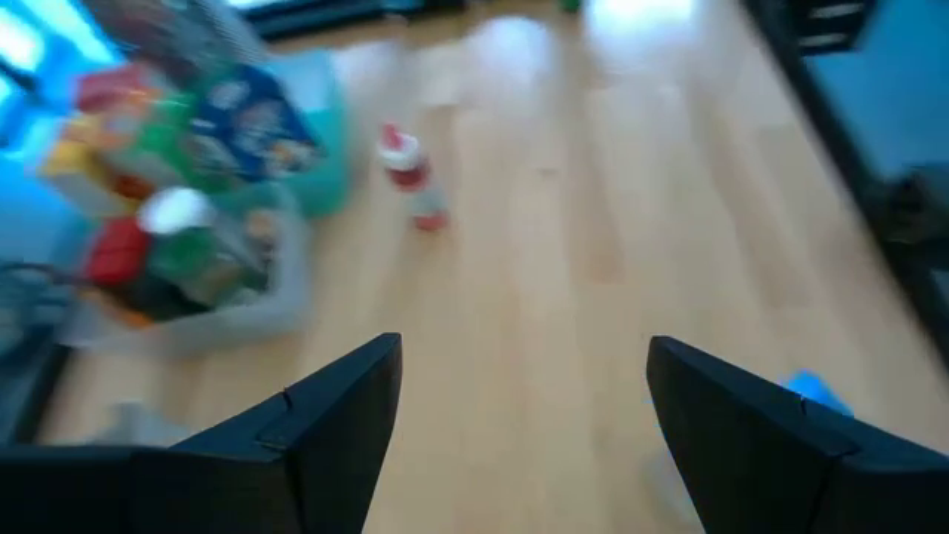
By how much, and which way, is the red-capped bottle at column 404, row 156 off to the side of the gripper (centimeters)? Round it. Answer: left by 7 centimeters
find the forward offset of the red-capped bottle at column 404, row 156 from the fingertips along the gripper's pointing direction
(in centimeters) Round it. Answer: about 29 centimeters
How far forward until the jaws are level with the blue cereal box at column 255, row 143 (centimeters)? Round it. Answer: about 35 centimeters
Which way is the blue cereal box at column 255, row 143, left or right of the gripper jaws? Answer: left
